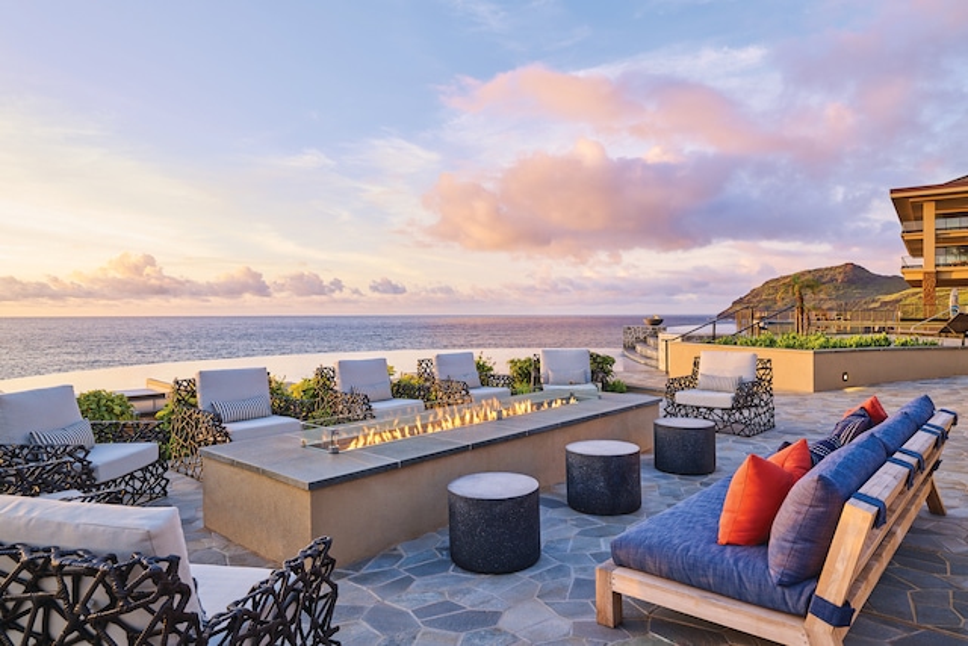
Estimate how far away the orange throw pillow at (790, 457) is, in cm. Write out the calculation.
Opposite edges: (777, 466), (806, 439)
Actual size ≈ 18.8 cm
Apparent size = sqrt((806 - 777)^2 + (466 - 439)^2) = 40 px
Focal length ≈ 560 px
Depth = focal length * actual size / apparent size = 560 * 18.8 / 40 = 263.2 cm
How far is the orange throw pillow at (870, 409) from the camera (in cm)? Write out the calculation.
Opposite edges: (843, 417), (877, 397)
Actual size ≈ 26.2 cm
Apparent size = sqrt((877 - 843)^2 + (417 - 397)^2) = 39 px
Depth = focal length * actual size / apparent size = 560 * 26.2 / 39 = 376.2 cm
